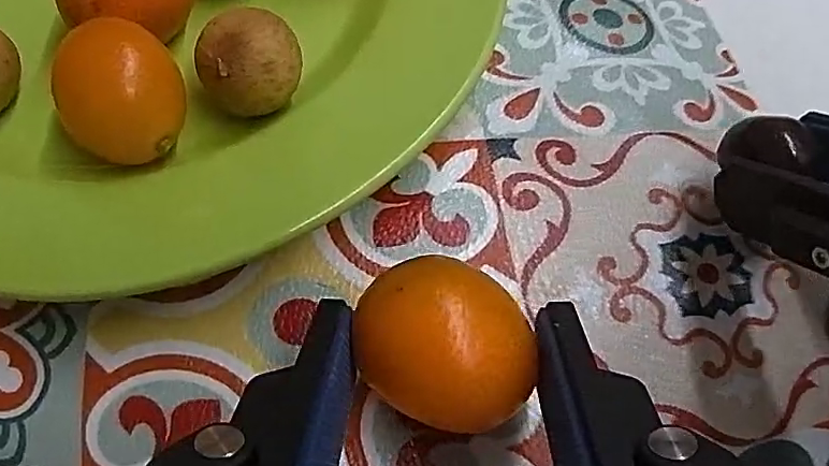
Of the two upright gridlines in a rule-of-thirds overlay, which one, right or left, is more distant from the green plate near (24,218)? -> right
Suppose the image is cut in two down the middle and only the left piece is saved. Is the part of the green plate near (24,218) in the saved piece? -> yes
